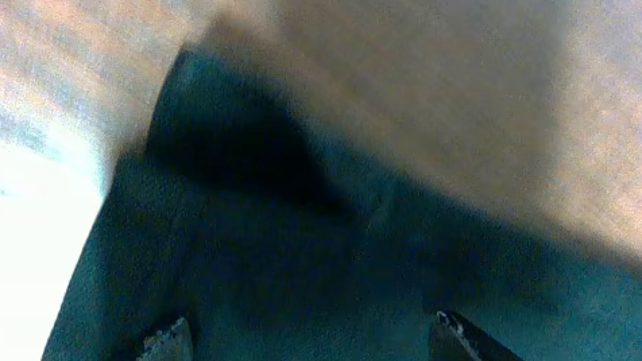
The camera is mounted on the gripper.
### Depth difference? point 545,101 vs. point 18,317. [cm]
Point 545,101 sits 2.4 centimetres further back.

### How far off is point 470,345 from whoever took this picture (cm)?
Estimated at 7.5 centimetres.

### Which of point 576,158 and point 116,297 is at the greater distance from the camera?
Point 576,158 is farther.

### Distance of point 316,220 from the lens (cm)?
Around 10.4 centimetres.

